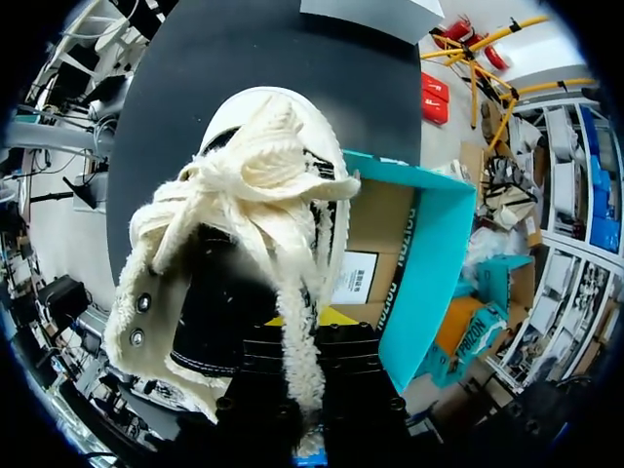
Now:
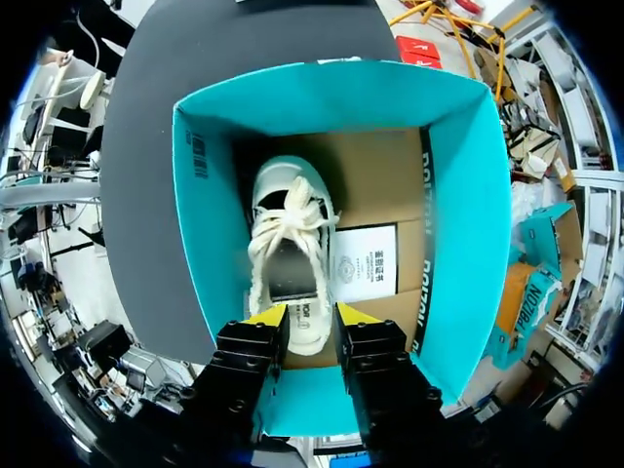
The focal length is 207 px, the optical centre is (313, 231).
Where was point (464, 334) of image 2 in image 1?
[412, 341]
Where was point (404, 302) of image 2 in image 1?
[370, 310]
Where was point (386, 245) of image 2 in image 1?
[367, 267]
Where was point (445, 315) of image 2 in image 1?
[400, 325]
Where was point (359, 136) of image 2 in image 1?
[370, 184]
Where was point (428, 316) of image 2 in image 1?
[387, 323]
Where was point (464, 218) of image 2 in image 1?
[428, 264]
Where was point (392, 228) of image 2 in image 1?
[374, 256]
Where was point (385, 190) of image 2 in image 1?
[377, 228]
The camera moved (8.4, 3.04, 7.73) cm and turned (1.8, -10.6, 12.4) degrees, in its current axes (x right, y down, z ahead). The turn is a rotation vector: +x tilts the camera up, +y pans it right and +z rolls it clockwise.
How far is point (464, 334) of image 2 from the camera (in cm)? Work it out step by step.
Match in image 1: (412, 341)
Lens distortion: too large to triangulate
Estimated depth ≈ 18.3 cm
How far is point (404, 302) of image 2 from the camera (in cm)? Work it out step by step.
Match in image 1: (370, 310)
Lens distortion: too large to triangulate
Estimated depth ≈ 29.8 cm
